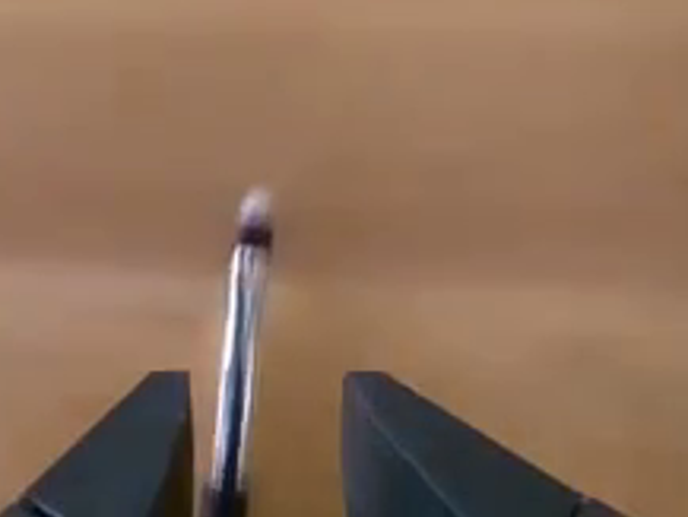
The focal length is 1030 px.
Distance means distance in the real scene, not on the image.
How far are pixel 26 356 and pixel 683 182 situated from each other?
97mm

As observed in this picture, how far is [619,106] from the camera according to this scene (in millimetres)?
155

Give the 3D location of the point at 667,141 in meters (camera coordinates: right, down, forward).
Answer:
(0.044, -0.017, 0.154)

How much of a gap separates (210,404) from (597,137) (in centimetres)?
6.7

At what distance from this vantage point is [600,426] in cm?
14.9

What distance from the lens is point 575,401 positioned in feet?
0.49

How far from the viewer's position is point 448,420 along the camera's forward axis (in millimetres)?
95

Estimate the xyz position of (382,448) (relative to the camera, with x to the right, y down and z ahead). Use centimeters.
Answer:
(0.3, 1.6, 9.1)

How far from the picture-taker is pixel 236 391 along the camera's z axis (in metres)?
0.15

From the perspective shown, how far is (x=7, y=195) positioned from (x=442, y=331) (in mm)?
67

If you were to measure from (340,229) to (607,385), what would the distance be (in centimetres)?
4.2

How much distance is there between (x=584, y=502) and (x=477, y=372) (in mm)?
70

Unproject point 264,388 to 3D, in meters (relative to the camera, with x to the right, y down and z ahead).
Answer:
(-0.012, 0.019, 0.149)

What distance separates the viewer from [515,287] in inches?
5.96

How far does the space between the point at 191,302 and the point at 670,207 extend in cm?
6.8

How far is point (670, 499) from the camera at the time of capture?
0.15 meters

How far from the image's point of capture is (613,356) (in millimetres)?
150

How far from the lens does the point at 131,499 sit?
0.242ft
